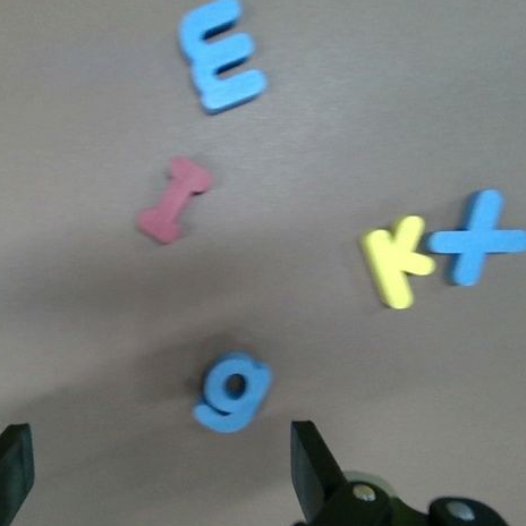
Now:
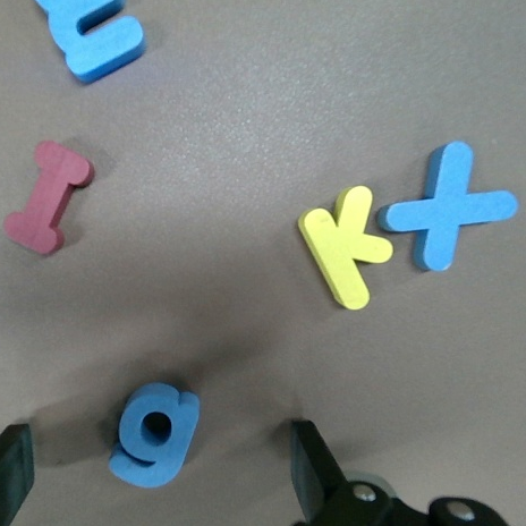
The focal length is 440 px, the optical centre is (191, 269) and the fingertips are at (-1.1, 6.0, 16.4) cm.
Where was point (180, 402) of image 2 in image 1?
[256, 367]
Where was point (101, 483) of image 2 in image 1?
[185, 426]
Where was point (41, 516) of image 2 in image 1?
[133, 449]
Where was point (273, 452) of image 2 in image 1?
[324, 413]
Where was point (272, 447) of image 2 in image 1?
[323, 409]
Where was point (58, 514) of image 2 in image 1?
[147, 448]
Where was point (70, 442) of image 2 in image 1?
[164, 393]
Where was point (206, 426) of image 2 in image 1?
[272, 389]
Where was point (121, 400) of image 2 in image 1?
[208, 363]
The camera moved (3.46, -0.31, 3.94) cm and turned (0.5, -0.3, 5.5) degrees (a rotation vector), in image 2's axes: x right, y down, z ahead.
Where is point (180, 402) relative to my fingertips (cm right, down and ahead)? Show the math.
In image 1: (256, 367)
Lens distortion: small
Without the rotation = (256, 367) rotated by (-0.5, 0.3, -5.5) degrees = (268, 364)
Shift in x = 268 − 180 = 88 px
Pixels from centre = 268 − 191 = 77 px
Depth = (focal length × move right − pixels from centre × move ahead) / shift = (440 × 3.46 − 77 × 3.94) / 88 = (1522.4 − 303.38) / 88 = 1219.02 / 88 = 13.9 cm
Right of the camera = (x − centre x) × depth / focal length = (180 − 191) × 13.9 / 440 = -0.3 cm
Down from the camera = (y − centre y) × depth / focal length = (402 − 269) × 13.9 / 440 = 4.2 cm
From the fingertips = (right, down, depth) − fingertips = (-0.3, 4.2, 13.9) − (-1.1, 6.0, 16.4) = (0.8, -1.8, -2.5) cm
Would the fingertips close on that exact spot? no
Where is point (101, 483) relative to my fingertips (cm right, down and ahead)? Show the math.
In image 1: (185, 426)
Lens distortion: small
Without the rotation = (185, 426) rotated by (-0.5, 0.3, -5.5) degrees = (203, 430)
Shift in x = 203 − 101 = 102 px
Pixels from centre = 203 − 191 = 12 px
Depth = (focal length × move right − pixels from centre × move ahead) / shift = (440 × 3.46 − 12 × 3.94) / 102 = (1522.4 − 47.28) / 102 = 1475.12 / 102 = 14.5 cm
Right of the camera = (x − centre x) × depth / focal length = (101 − 191) × 14.5 / 440 = -3.0 cm
Down from the camera = (y − centre y) × depth / focal length = (483 − 269) × 14.5 / 440 = 7.1 cm
From the fingertips = (right, down, depth) − fingertips = (-3.0, 7.1, 14.5) − (-1.1, 6.0, 16.4) = (-1.9, 1.1, -1.9) cm
Would the fingertips close on that exact spot? yes
